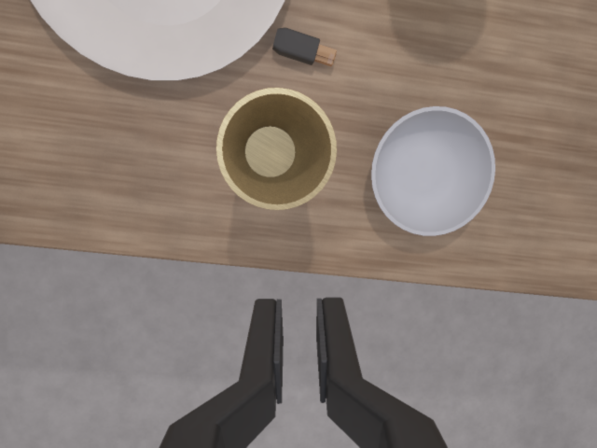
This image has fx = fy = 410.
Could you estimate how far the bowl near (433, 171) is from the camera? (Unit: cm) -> 35.4 cm
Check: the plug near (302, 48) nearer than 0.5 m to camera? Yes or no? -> yes
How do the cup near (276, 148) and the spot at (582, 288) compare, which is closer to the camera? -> the cup near (276, 148)
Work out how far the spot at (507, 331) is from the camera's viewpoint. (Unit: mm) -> 1190 mm
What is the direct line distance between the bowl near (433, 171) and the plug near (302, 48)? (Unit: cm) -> 14.8 cm
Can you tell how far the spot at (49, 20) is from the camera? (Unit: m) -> 0.292 m
